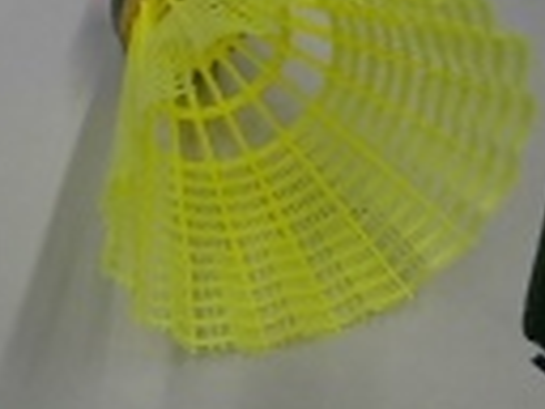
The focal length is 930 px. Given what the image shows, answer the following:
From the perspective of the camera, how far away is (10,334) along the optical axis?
0.152m

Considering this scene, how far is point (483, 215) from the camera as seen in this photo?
0.548 ft

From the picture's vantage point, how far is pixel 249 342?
15.8 centimetres

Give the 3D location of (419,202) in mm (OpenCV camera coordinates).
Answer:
(23, 0, 167)

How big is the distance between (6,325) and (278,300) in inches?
1.82

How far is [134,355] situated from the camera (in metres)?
0.154

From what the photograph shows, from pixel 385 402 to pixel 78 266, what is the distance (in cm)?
5.5

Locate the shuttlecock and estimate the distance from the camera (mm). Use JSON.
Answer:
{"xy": [304, 164], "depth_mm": 175}

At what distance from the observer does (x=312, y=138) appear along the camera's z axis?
0.578 feet

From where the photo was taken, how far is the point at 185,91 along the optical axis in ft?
0.590

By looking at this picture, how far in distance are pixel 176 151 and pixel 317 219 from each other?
2.7cm

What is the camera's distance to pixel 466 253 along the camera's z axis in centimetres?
17.6

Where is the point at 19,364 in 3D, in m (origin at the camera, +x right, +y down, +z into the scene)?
(-0.041, 0.027, 0.149)

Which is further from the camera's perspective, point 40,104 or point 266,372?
point 40,104

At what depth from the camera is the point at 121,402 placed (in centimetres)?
14.9
